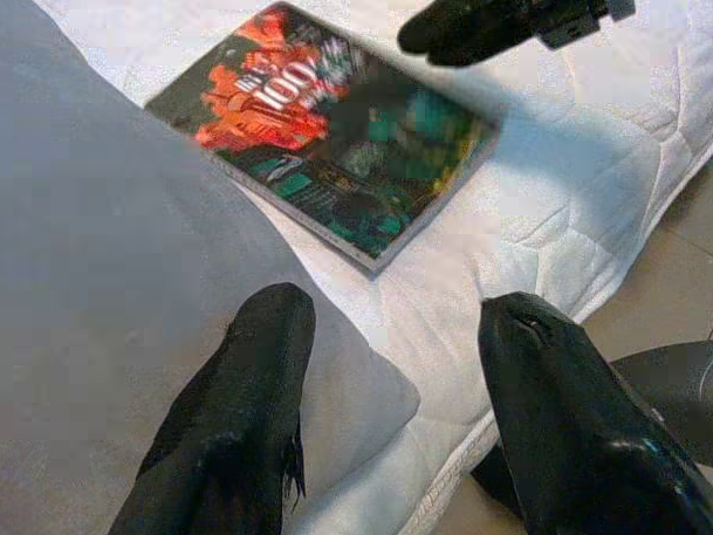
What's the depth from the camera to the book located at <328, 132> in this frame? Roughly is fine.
The depth is 33 centimeters.
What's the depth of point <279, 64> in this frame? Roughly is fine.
The depth is 36 centimeters.
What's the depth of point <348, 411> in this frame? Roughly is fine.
The depth is 18 centimeters.
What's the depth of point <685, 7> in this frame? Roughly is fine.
The depth is 49 centimeters.
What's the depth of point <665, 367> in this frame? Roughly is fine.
The depth is 39 centimeters.
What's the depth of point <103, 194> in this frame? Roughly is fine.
The depth is 12 centimeters.
